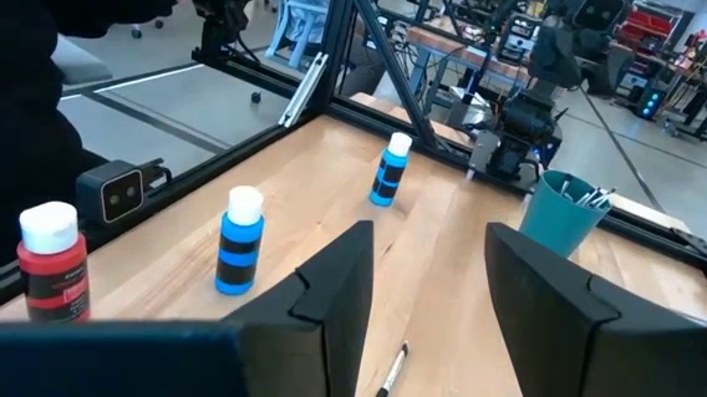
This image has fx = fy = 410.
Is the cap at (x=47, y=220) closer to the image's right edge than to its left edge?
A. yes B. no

B

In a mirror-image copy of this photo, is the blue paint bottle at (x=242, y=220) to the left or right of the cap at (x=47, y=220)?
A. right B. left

B

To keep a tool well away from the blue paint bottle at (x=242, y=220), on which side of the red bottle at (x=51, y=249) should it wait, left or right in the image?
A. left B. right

A

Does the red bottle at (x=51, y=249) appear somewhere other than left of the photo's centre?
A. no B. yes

A

